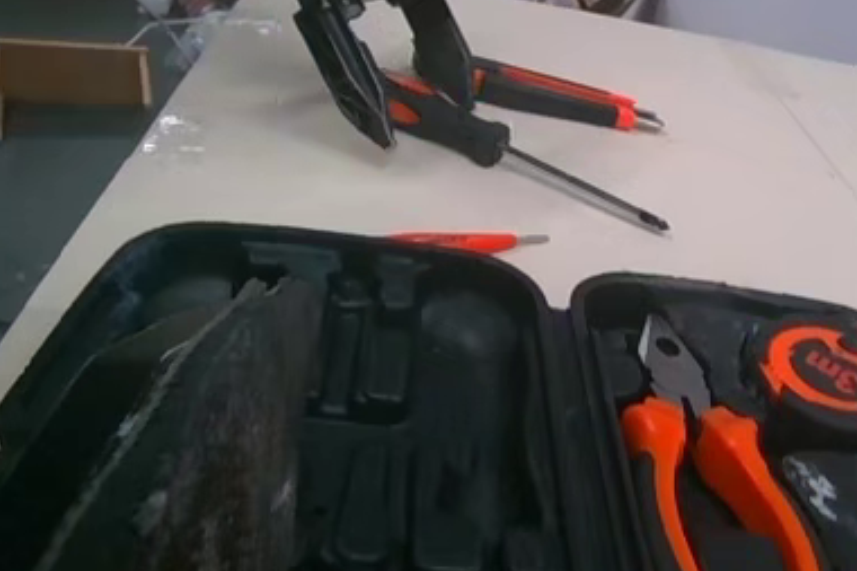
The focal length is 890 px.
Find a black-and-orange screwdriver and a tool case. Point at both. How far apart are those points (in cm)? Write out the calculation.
Black-and-orange screwdriver: at (422, 111), depth ≈ 45.6 cm
Tool case: at (343, 511), depth ≈ 23.0 cm
Offset in the image plane ≈ 13.1 cm
Depth offset = 45.6 - 23.0 = 22.6 cm
Distance = √(offset in the image plane² + depth offset²) = √(13.1² + 22.6²) = 26.1 cm
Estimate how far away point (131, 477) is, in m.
0.06
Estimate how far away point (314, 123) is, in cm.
44.8
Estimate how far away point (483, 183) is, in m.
0.43
